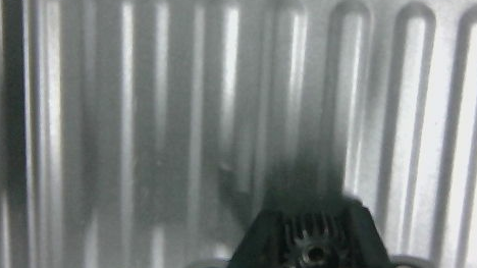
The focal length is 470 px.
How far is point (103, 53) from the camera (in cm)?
13.8
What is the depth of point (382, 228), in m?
0.156
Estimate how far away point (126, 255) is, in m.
0.149
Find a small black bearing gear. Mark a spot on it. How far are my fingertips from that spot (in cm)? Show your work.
Where the fingertips would meet: at (309, 238), depth ≈ 16.0 cm
Small black bearing gear: at (316, 257), depth ≈ 14.0 cm
Ahead = object depth − fingertip depth = 14.0 − 16.0 = -2.0 cm
Right of the fingertips ≈ 0.1 cm
Down from the fingertips ≈ -0.2 cm
Total distance = √(ahead² + right² + down²) = √((-2.0)² + 0.1² + (-0.2)²) = 2.0 cm
